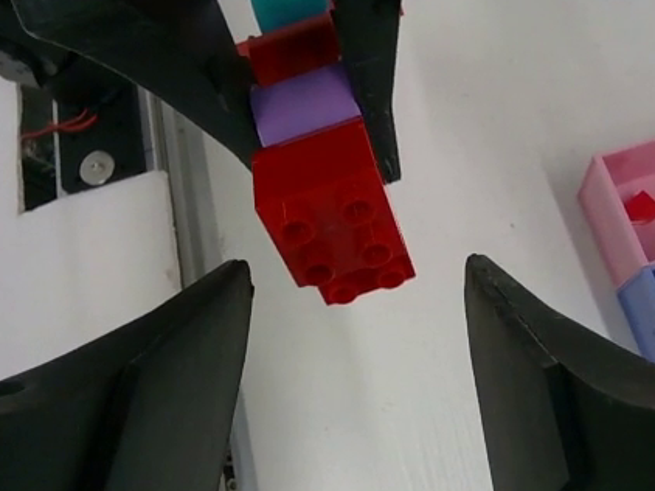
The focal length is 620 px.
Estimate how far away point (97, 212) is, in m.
0.493
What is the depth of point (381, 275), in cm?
17.0
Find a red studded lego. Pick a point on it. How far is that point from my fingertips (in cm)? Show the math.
Where the fingertips would meet: pixel (357, 272), depth: about 14.9 cm
Red studded lego: pixel (322, 204), depth: about 15.4 cm
Forward = object depth - fingertip depth = 15.4 - 14.9 = 0.5 cm
Right of the fingertips: about -0.9 cm
Down from the fingertips: about -1.6 cm
Total distance = sqrt(forward^2 + right^2 + down^2) = sqrt(0.5^2 + (-0.9)^2 + (-1.6)^2) = 1.9 cm
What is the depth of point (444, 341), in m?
0.421
